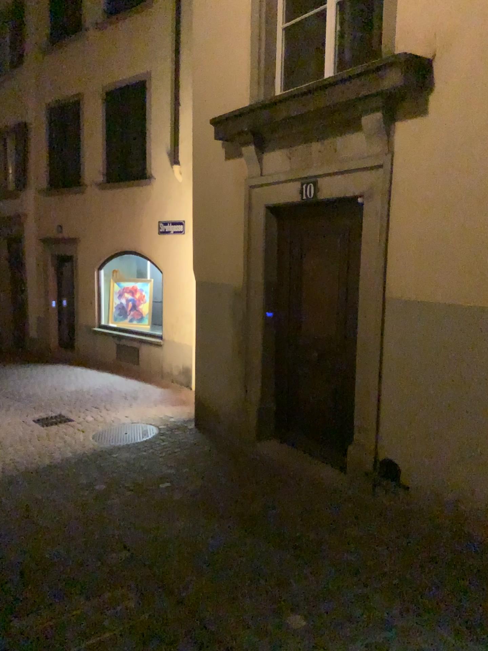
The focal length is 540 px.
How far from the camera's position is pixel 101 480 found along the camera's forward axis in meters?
4.50

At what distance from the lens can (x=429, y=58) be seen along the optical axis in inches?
140

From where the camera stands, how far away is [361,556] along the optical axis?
10.6 feet

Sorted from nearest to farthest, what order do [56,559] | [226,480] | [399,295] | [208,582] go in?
[208,582]
[56,559]
[399,295]
[226,480]

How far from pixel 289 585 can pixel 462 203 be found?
2.48m

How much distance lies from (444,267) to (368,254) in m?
0.69

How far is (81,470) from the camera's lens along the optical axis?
4707 millimetres

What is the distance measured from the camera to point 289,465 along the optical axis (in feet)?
15.8

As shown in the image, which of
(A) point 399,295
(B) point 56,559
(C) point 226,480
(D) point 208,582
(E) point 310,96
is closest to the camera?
(D) point 208,582

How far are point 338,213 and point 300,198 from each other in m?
0.39

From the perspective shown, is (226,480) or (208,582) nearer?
(208,582)

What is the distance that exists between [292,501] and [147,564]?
4.23 ft

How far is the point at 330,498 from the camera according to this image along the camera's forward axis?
4.09 metres

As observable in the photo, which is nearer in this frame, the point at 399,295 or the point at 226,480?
the point at 399,295

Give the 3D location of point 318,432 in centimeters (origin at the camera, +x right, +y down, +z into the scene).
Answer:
(68, 104, 496)

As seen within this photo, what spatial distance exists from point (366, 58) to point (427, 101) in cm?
77

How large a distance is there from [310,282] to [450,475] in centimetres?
200

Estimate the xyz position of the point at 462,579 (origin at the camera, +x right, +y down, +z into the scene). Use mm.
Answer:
(1194, 1420, 2955)

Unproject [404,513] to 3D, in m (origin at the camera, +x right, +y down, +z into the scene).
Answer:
(1.12, 1.36, 3.79)

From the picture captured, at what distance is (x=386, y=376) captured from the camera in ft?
13.2

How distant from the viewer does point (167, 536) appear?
351 centimetres

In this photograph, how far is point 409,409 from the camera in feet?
12.7
